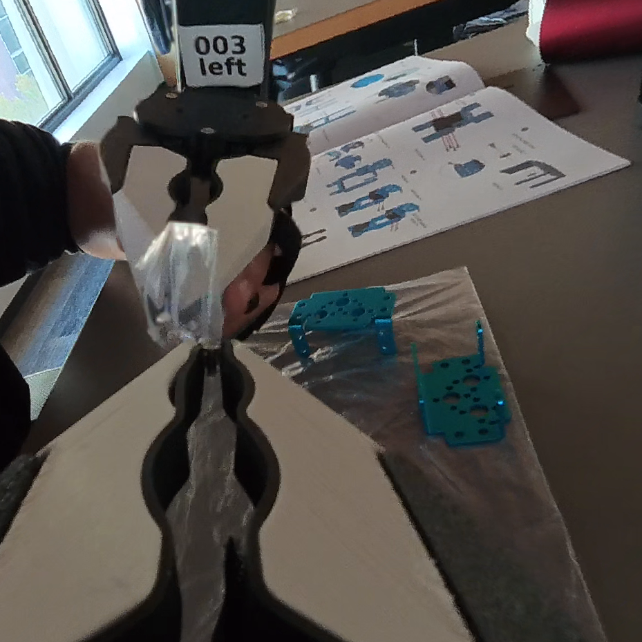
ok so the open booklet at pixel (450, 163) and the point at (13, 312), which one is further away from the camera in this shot That would be the point at (13, 312).
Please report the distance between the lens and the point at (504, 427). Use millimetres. About 266 millimetres.
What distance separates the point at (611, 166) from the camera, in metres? It's about 0.430 metres away.
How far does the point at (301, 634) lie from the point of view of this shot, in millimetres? I'd say 63 millimetres.
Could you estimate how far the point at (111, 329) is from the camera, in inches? Around 16.7 inches.
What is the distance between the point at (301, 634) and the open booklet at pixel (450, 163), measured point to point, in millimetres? Around 474 millimetres.
